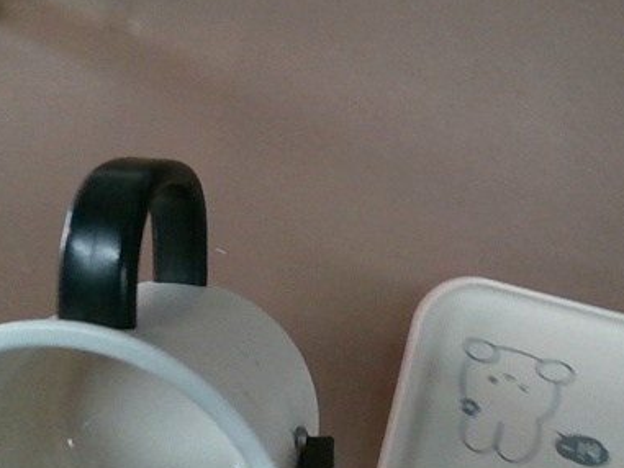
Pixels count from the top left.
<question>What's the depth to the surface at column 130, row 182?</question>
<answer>About 13.7 centimeters</answer>
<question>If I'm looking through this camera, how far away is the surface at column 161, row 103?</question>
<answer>About 42.0 centimeters</answer>
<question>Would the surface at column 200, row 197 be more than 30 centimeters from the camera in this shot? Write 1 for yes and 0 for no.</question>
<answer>0</answer>
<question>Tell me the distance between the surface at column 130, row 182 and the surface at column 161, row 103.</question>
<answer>About 29.9 centimeters</answer>
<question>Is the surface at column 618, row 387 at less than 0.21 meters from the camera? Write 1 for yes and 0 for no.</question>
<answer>0</answer>
